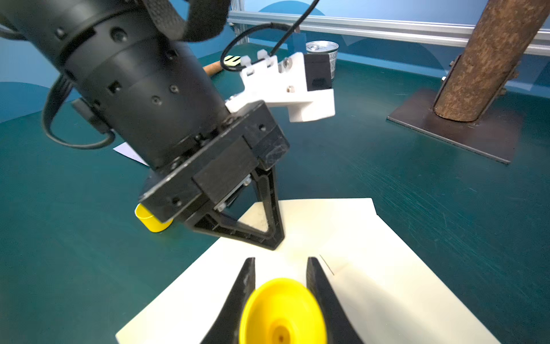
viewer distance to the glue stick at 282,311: 0.07 m
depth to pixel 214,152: 0.10 m
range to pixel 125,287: 0.16 m
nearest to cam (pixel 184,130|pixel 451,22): Pixel 184,130
